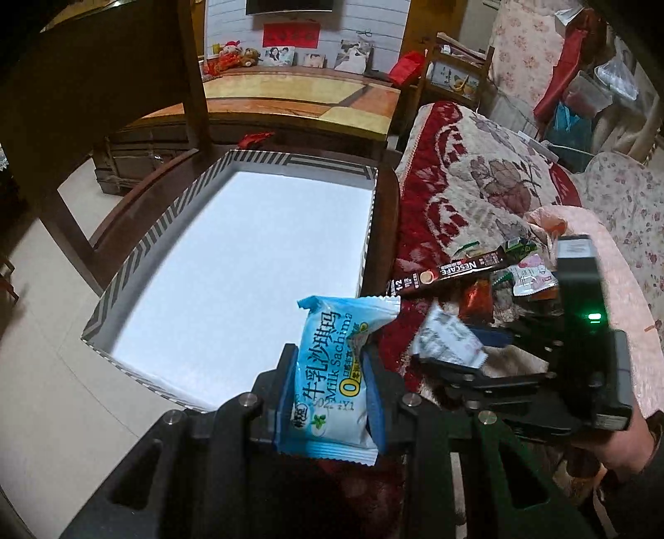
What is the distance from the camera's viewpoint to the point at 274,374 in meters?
0.10

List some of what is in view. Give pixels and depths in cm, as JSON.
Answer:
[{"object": "light blue Milk Sachima packet", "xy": [332, 373], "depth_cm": 9.8}, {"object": "dark wooden chair", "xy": [386, 232], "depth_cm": 29.4}, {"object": "wooden cabinet", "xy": [291, 99], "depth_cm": 58.7}]

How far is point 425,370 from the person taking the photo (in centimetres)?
20.3

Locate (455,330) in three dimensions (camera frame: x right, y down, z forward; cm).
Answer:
(11.4, 3.9, 20.5)

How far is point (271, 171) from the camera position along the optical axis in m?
0.34

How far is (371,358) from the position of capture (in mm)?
105

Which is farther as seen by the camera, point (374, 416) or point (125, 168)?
point (125, 168)

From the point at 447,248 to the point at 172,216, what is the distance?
0.34 meters

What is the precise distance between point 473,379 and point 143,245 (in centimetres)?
31.8

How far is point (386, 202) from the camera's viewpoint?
13.02 inches

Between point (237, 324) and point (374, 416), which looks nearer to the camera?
point (374, 416)

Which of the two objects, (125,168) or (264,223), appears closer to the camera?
(264,223)

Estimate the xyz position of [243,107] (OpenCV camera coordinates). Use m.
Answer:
(-0.227, -0.478, 0.531)

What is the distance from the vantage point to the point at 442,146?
17.51 inches

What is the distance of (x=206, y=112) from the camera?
0.35 meters

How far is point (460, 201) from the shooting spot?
0.39 metres

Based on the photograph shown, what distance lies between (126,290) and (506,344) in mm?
365

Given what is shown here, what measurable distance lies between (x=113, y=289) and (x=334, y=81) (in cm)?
118.3
